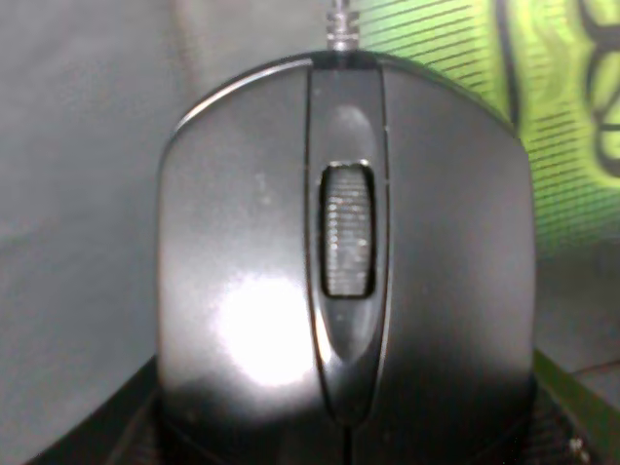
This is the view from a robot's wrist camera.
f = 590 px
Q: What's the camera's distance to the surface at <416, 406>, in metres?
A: 0.090
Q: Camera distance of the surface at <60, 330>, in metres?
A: 0.217
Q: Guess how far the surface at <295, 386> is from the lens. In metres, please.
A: 0.088
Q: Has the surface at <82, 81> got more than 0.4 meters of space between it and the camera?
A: no
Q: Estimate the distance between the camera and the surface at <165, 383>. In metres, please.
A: 0.092
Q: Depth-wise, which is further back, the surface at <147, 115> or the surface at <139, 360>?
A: surface at <139, 360>
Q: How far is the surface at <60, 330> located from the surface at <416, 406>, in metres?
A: 0.166
